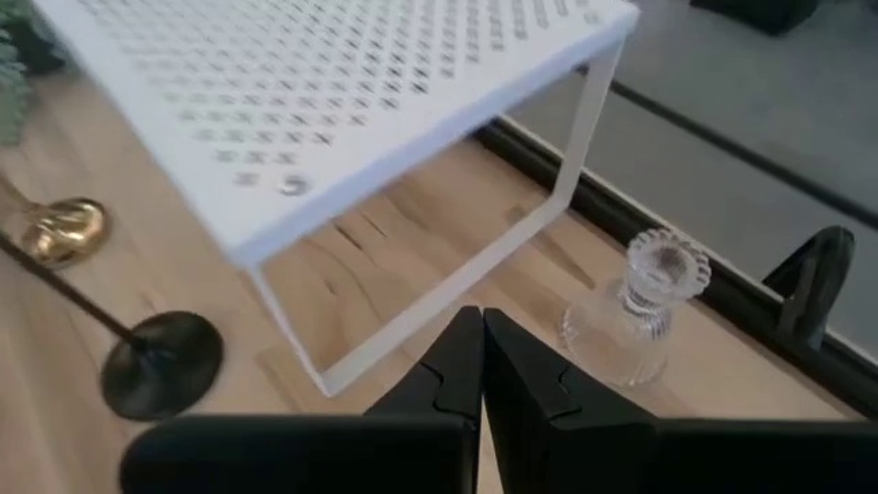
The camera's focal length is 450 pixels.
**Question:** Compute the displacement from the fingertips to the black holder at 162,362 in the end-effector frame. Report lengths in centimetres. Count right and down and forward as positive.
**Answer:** [-17.3, 9.5, 12.0]

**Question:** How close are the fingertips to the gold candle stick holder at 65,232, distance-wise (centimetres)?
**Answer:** 35.3

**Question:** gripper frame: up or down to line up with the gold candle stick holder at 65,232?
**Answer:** down

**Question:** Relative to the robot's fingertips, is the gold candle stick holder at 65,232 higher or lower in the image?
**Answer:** higher

